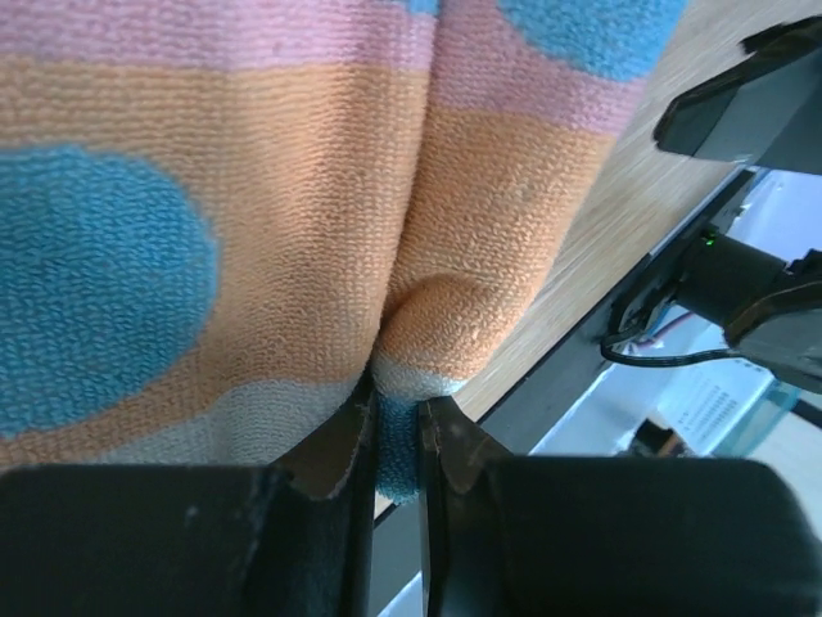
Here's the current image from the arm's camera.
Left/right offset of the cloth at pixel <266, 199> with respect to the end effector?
2.2 centimetres to the left
